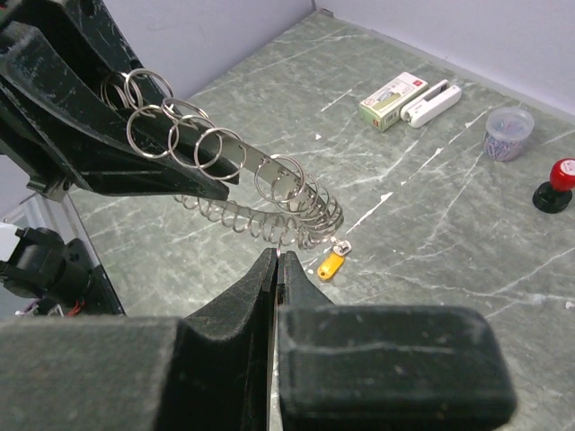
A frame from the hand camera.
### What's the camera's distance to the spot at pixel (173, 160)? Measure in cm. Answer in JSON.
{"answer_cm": 18.5}

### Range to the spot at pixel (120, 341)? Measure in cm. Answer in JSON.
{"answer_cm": 3.2}

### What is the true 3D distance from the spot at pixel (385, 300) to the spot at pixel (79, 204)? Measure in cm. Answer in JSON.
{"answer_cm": 61.1}

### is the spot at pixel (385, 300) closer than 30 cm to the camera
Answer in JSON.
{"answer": false}

